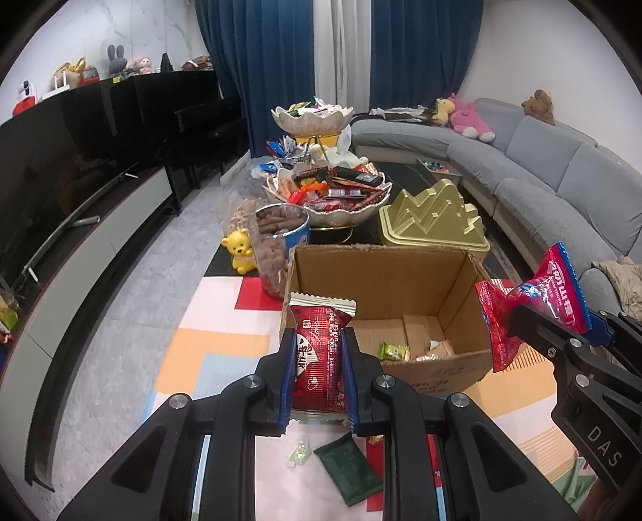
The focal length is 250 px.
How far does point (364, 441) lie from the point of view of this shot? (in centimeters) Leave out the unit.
25.2
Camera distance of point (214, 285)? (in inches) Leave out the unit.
18.1
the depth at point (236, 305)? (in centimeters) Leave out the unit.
42.5
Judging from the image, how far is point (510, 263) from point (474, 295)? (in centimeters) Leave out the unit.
117.9
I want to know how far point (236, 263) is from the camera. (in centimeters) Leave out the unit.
47.8
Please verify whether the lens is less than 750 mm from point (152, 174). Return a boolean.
false
